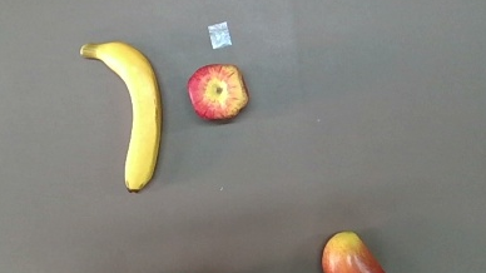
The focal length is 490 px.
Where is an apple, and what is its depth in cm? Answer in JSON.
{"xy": [218, 93], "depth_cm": 54.2}
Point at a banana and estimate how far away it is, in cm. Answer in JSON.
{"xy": [124, 60], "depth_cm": 57.6}
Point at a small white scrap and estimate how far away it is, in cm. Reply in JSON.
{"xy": [218, 30], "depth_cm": 59.7}
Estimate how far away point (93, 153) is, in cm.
61.3
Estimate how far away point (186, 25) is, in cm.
59.9
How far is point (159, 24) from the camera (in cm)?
60.0
